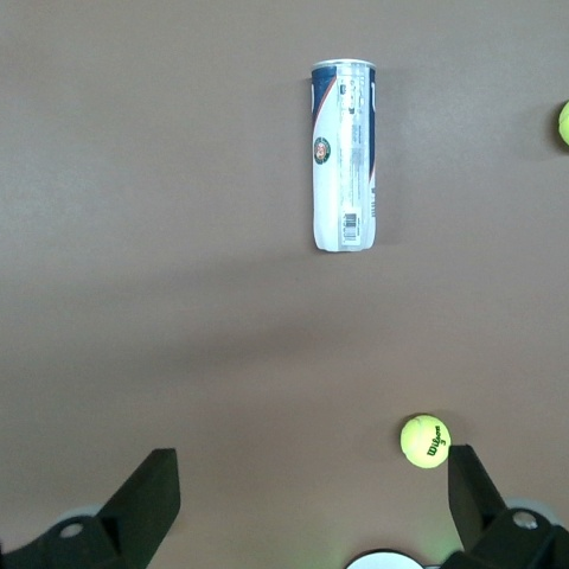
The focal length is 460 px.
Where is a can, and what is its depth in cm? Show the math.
Position in the image: (343, 82)
Edges: (343, 59), (343, 250)
Apparent size = 250 - 59 = 191 px
True size ≈ 21.1 cm
Distance from the camera = focal length × true size / apparent size = 460 × 21.1 / 191 = 50.8 cm
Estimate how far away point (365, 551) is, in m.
0.713
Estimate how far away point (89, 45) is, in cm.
55.1
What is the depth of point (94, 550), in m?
0.098
